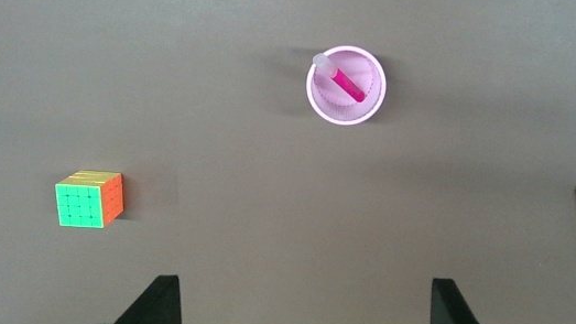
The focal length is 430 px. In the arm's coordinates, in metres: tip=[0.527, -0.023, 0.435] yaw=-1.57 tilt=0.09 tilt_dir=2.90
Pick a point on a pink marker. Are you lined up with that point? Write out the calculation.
Pink marker: pixel (327, 68)
Where the gripper would land: (331, 131)
Offset right in the image ≈ 0.000 m
Offset up in the image ≈ 0.087 m
Image right, in the arm's axes = (cos(yaw), sin(yaw)) = (cos(-1.57), sin(-1.57)) = (0.001, -1.000)
Image up, in the arm's axes = (-sin(yaw), cos(yaw)) = (1.000, 0.001)
Move = offset right · image right + offset up · image up = 0.000 · (0.001, -1.000) + 0.087 · (1.000, 0.001) = (0.087, 0.000) m
New position = tip + move = (0.527, -0.023) + (0.087, 0.000) = (0.614, -0.023) m
Distance to move = √(0.087² + 0.000²) = 0.087 m
Lined up (within 0.02 m)? 0.087 ≥ 0.02, so no
